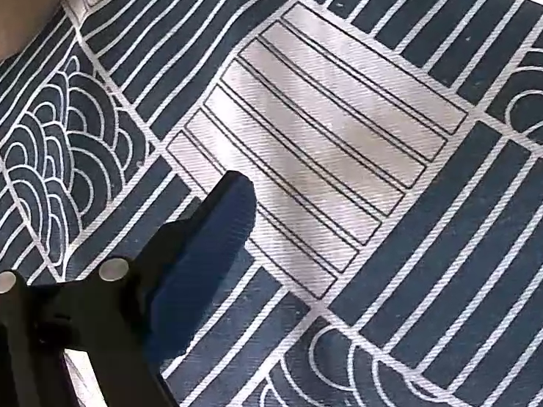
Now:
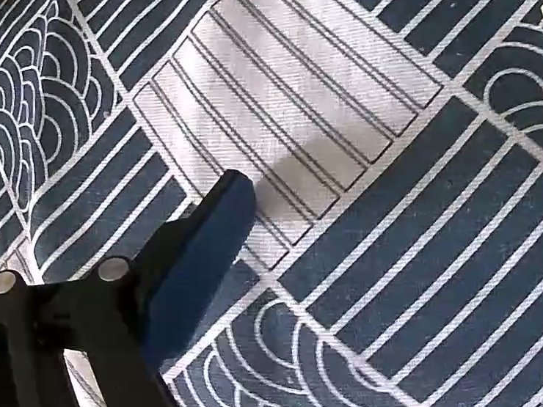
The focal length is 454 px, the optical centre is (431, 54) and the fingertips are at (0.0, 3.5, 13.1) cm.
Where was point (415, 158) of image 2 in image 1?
[448, 180]
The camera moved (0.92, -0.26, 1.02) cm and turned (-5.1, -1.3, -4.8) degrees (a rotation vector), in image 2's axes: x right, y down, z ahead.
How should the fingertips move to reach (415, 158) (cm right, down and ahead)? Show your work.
Same point in image 1: (448, 180)
Lens distortion: small
With the camera's turn undone = (448, 180) rotated by (5.1, 1.3, 4.8) degrees = (449, 139)
Disparity in x = 449 - 415 = 34 px
Pixels from centre = 449 - 431 = 18 px
Depth = (focal length * move right - pixels from centre * move ahead) / disparity = (454 * 0.92 - 18 * 1.02) / 34 = (417.68 - 18.36) / 34 = 399.32 / 34 = 11.7 cm
Right of the camera = (x - centre x) * depth / focal length = (415 - 431) * 11.7 / 454 = -0.4 cm
Down from the camera = (y - centre y) * depth / focal length = (158 - 54) * 11.7 / 454 = 2.7 cm
Offset = (right, down, depth) - fingertips = (-0.4, 2.7, 11.7) - (0.0, 3.5, 13.1) = (-0.4, -0.8, -1.4) cm
Between the fingers? maybe
